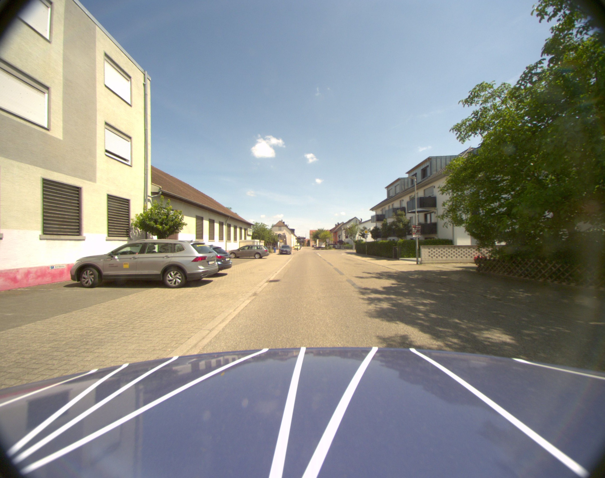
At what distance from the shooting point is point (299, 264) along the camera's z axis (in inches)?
682

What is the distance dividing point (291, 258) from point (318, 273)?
12.4 metres

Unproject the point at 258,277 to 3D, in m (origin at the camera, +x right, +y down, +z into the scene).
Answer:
(-2.28, 1.82, 10.79)

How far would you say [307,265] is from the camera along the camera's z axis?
16258 millimetres

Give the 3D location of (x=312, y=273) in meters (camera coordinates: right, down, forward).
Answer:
(0.53, 1.90, 12.49)

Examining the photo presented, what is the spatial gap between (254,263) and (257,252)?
468 cm

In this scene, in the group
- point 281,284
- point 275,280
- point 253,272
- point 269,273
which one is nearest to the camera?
point 281,284

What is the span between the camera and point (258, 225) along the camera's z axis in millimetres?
45182

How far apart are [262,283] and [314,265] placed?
28.1ft

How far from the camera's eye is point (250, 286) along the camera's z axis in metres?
8.82

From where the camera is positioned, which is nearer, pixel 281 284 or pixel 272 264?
pixel 281 284

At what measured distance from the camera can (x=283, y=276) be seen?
11.1 meters

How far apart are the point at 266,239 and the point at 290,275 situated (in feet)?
108

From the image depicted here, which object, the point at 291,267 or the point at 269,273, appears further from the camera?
the point at 291,267

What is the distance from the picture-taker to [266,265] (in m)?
16.3

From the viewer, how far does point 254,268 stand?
14.5 meters

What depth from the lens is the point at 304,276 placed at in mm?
10748

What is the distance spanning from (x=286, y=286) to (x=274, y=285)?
26.7 inches

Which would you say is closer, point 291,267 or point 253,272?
point 253,272

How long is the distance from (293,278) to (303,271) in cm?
265

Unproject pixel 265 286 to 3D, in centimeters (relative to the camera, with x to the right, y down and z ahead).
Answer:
(-160, 185, 885)

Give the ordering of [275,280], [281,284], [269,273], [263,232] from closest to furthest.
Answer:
[281,284] → [275,280] → [269,273] → [263,232]

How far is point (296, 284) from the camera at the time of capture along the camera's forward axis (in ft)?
29.3
